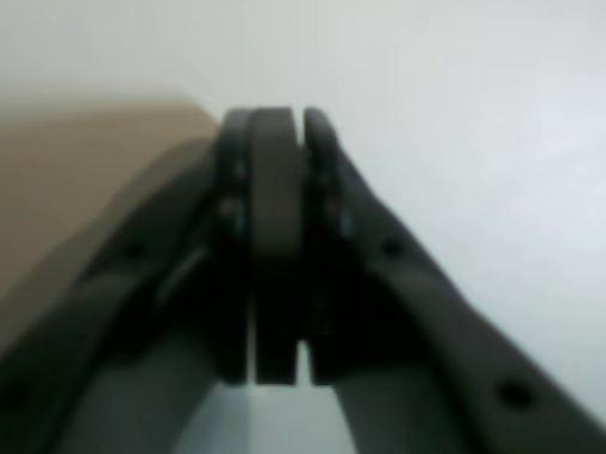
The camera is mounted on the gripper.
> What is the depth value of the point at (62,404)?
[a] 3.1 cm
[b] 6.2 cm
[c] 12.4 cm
[b]
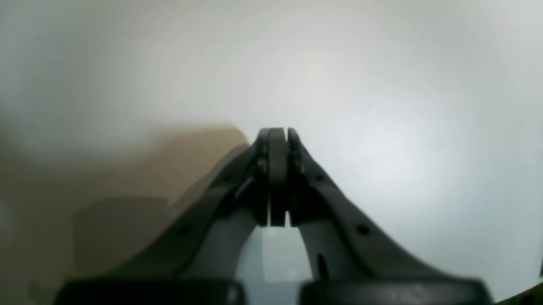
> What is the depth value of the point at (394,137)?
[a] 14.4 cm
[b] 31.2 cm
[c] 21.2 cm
[a]
